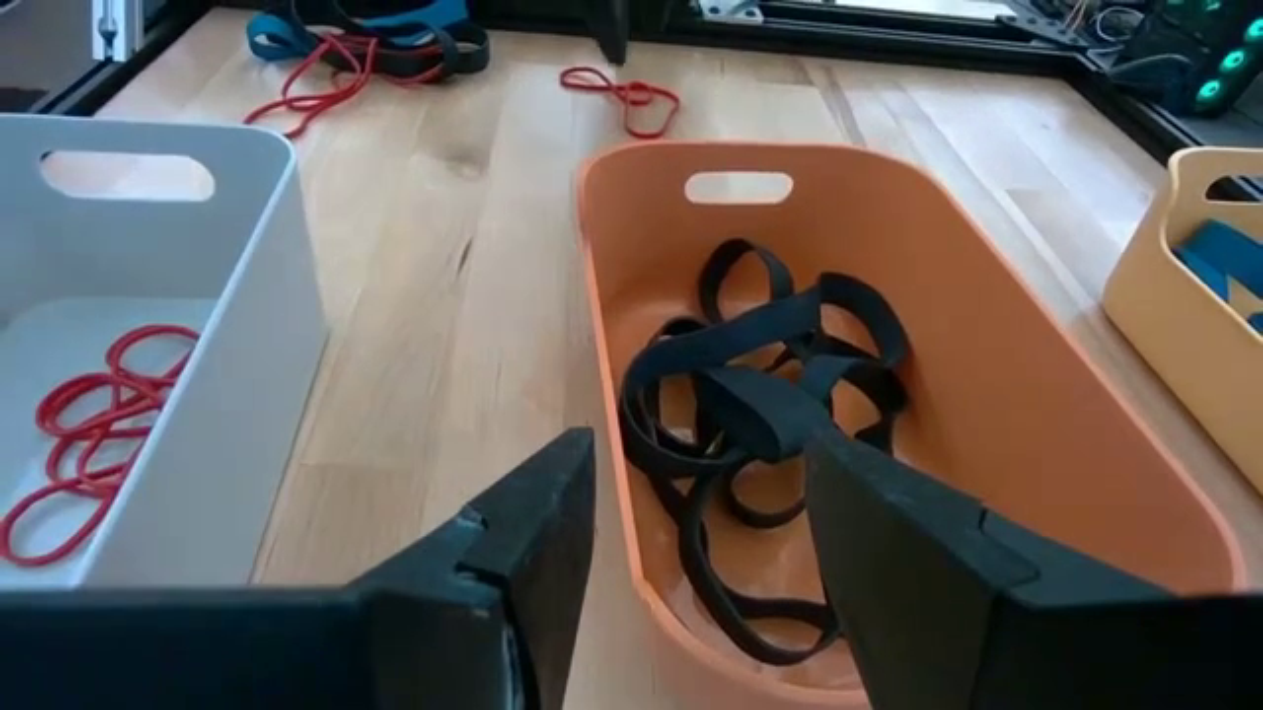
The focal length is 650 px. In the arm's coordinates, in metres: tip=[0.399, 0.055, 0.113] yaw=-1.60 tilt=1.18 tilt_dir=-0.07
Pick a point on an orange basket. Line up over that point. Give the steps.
Orange basket: at (1015, 426)
Spot straight below the gripper: (659, 585)
Error right in the image ~ 0.124 m
Error up in the image ~ 0.071 m
Image right, in the arm's axes = (cos(yaw), sin(yaw)) = (cos(-1.60), sin(-1.60)) = (-0.029, -1.000)
Image up, in the arm's axes = (-sin(yaw), cos(yaw)) = (1.000, -0.029)
Move = error right * image right + error up * image up = 0.124 * (-0.029, -1.000) + 0.071 * (1.000, -0.029) = (0.067, -0.126) m
New position = tip + move = (0.399, 0.055) + (0.067, -0.126) = (0.466, -0.071) m
Distance to move = sqrt(0.067**2 + (-0.126)**2) = 0.143 m
Lined up already (within 0.02 m)? 0.143 >= 0.02, so no
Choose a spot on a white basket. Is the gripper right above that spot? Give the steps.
White basket: at (115, 265)
Spot straight below the gripper: (659, 585)
Error right in the image ~ -0.213 m
Error up in the image ~ 0.147 m
Image right, in the arm's axes = (cos(yaw), sin(yaw)) = (cos(-1.60), sin(-1.60)) = (-0.029, -1.000)
Image up, in the arm's axes = (-sin(yaw), cos(yaw)) = (1.000, -0.029)
Move = error right * image right + error up * image up = -0.213 * (-0.029, -1.000) + 0.147 * (1.000, -0.029) = (0.153, 0.209) m
New position = tip + move = (0.399, 0.055) + (0.153, 0.209) = (0.552, 0.264) m
Distance to move = sqrt(0.153**2 + 0.209**2) = 0.259 m
Lined up (within 0.02 m)? 0.259 >= 0.02, so no
